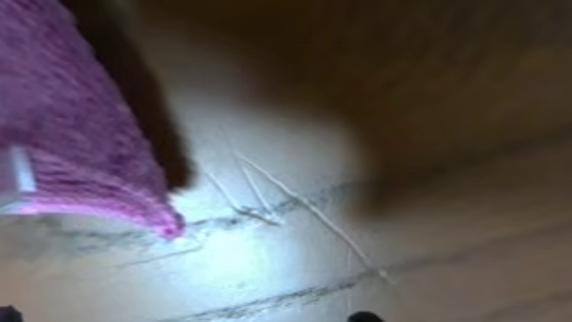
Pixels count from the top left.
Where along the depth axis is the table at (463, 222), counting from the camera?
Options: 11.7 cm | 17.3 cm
11.7 cm
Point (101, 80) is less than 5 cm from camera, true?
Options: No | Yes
No
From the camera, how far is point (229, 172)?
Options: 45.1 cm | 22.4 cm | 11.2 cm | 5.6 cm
11.2 cm
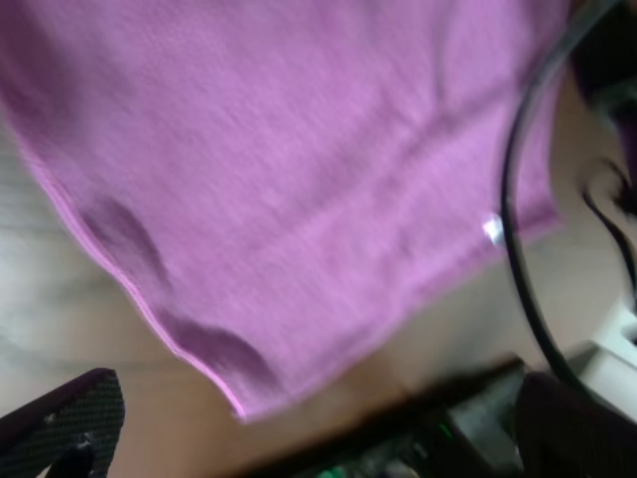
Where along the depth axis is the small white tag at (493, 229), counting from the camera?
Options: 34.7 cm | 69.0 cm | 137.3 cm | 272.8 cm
34.7 cm
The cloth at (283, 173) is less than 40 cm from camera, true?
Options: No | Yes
Yes
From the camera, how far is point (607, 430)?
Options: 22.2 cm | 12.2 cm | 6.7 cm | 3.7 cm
6.7 cm
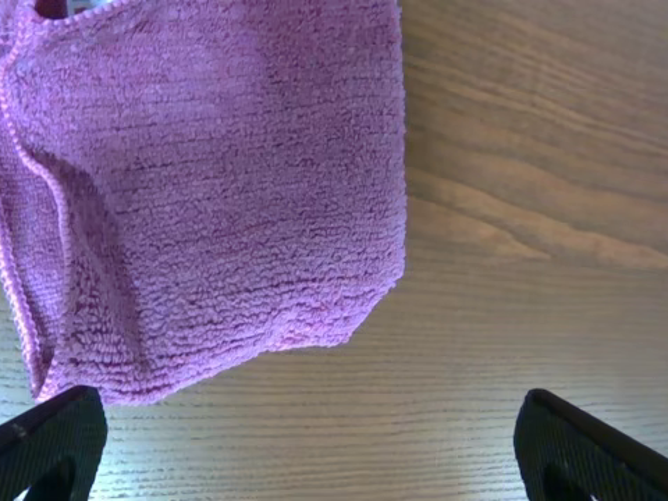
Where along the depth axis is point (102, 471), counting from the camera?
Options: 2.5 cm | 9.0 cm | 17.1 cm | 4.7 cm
17.1 cm
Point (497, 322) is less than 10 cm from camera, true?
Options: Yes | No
No
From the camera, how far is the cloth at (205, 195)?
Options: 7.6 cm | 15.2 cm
15.2 cm
